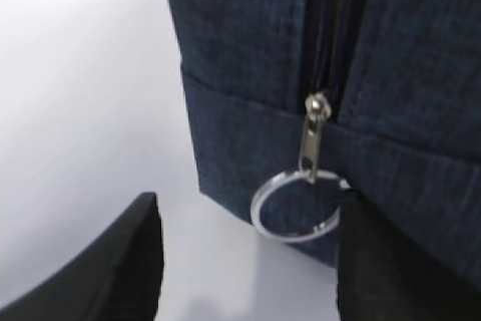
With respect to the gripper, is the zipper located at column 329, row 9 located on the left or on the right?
right
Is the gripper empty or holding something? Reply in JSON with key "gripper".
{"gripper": "empty"}
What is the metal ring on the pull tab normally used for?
Pulling the zipper open or closed
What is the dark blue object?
It is a dark blue fabric item that looks like denim.
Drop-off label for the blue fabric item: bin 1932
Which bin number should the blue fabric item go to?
The blue fabric item should go to bin 1932.
